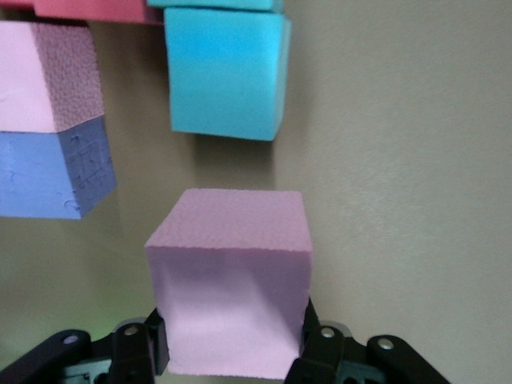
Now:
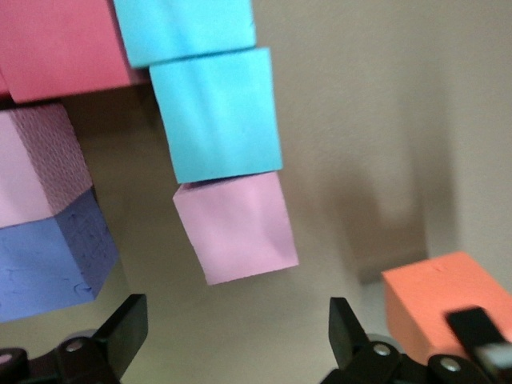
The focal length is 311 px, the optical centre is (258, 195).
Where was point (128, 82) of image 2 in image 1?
[143, 19]
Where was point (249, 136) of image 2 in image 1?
[246, 100]
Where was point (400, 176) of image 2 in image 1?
[399, 179]
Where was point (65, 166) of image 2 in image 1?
[78, 90]
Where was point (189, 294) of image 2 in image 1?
hidden
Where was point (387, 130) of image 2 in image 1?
[397, 130]
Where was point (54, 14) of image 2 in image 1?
out of view
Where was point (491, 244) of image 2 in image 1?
[474, 270]
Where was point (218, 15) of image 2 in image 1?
out of view
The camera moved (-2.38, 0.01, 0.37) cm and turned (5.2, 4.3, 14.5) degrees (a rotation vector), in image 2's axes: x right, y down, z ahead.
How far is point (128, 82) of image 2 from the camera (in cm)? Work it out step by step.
Same point in image 1: (143, 19)
Lens distortion: small
Without the rotation = (143, 19) rotated by (-5.2, -4.3, -14.5) degrees = (84, 85)
Parallax in x = 84 - 128 = -44 px
Pixels from centre = 84 - 258 = -174 px
Depth = (focal length * move right - pixels from centre * move ahead) / parallax = (311 * (-2.38) - (-174) * 0.37) / (-44) = (-740.18 - (-64.38)) / (-44) = -675.8 / (-44) = 15.4 cm
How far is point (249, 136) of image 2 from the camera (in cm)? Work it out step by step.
Same point in image 1: (246, 100)
Lens distortion: small
Without the rotation = (246, 100) rotated by (-5.2, -4.3, -14.5) degrees = (204, 138)
Parallax in x = 204 - 249 = -45 px
Pixels from centre = 204 - 258 = -54 px
Depth = (focal length * move right - pixels from centre * move ahead) / parallax = (311 * (-2.38) - (-54) * 0.37) / (-45) = (-740.18 - (-19.98)) / (-45) = -720.2 / (-45) = 16.0 cm
